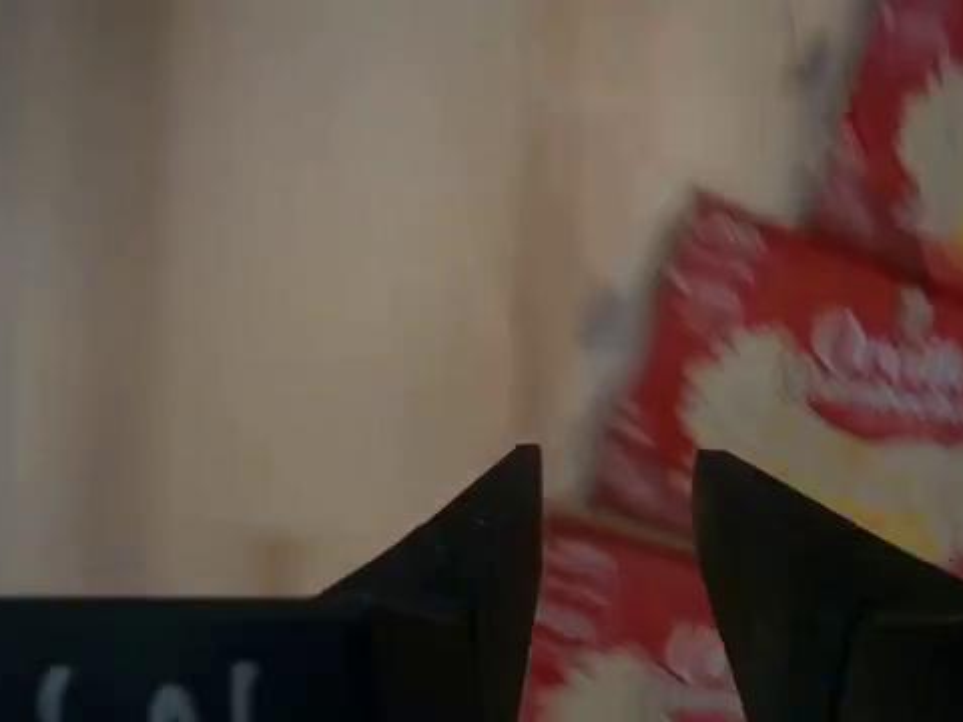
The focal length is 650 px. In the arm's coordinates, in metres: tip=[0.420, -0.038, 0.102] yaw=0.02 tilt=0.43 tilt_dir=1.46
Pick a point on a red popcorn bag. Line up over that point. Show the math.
Red popcorn bag: at (921, 412)
Spot straight below the gripper: (582, 451)
Error right in the picture ≈ 0.113 m
Error up in the picture ≈ 0.012 m
Picture right, in the arm's axes = (cos(yaw), sin(yaw)) = (cos(0.02), sin(0.02)) = (1.000, 0.020)
Picture up, in the arm's axes = (-sin(yaw), cos(yaw)) = (-0.020, 1.000)
Move = error right × picture right + error up × picture up = 0.113 × (1.000, 0.020) + 0.012 × (-0.020, 1.000) = (0.113, 0.014) m
Goal = tip + move = (0.420, -0.038) + (0.113, 0.014) = (0.533, -0.024) m
Length of the move = √(0.113² + 0.014²) = 0.114 m
Lined up before moving (within 0.02 m)? 0.114 ≥ 0.02, so no
